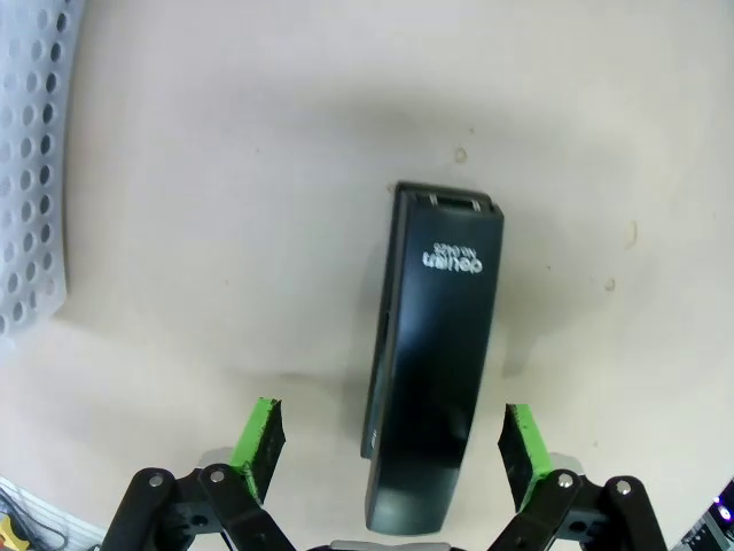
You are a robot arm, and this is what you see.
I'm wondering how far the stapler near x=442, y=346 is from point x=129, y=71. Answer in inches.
5.7 inches
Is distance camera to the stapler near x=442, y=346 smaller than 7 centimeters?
No
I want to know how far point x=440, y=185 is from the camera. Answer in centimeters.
13.5 centimeters
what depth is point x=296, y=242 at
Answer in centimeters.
14.4 centimeters
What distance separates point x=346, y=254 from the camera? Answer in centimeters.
14.6 centimeters
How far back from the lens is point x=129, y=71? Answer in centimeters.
12.1 centimeters
